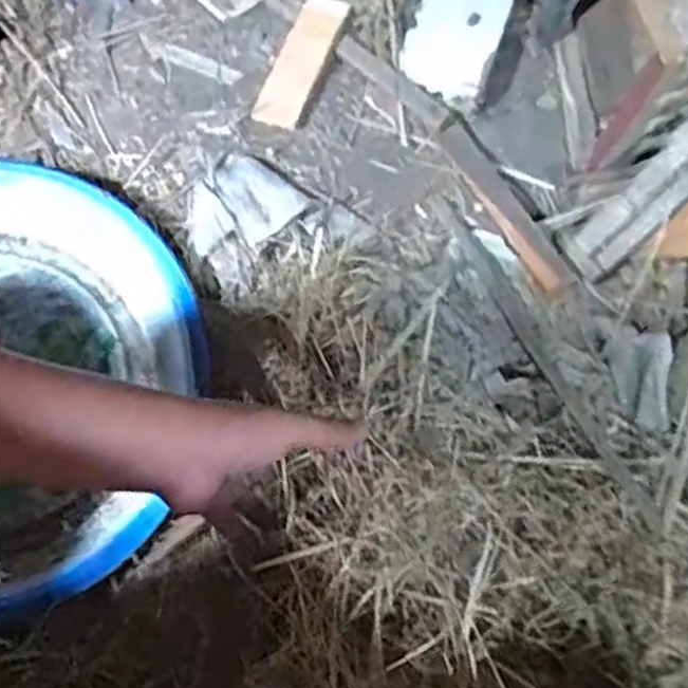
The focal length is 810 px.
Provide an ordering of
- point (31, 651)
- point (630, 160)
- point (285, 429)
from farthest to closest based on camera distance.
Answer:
point (630, 160) > point (31, 651) > point (285, 429)

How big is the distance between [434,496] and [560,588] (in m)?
0.120

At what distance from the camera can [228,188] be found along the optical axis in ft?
2.454

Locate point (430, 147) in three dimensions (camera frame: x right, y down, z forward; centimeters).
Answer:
(8.4, -19.3, 81.3)

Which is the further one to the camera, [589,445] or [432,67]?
[432,67]

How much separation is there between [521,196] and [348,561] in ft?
1.398

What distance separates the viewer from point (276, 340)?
26.74 inches

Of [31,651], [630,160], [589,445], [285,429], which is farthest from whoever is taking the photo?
[630,160]

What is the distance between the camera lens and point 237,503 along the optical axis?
22.13 inches

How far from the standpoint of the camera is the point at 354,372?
2.186 ft

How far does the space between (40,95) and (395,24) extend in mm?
361

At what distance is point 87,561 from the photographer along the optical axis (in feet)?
2.008

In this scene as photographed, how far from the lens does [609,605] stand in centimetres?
57.3

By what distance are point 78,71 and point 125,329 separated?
28.0 cm

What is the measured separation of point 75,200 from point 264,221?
0.168 m

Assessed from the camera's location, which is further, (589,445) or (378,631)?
(589,445)

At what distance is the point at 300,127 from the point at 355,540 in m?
0.422

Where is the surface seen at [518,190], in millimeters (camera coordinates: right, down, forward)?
(170, -149, 814)

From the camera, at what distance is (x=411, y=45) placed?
32.93 inches

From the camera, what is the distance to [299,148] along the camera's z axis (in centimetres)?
79.0

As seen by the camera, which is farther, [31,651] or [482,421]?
[482,421]

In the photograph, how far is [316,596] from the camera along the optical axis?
560mm

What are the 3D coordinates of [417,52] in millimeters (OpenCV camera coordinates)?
(73, -291, 831)
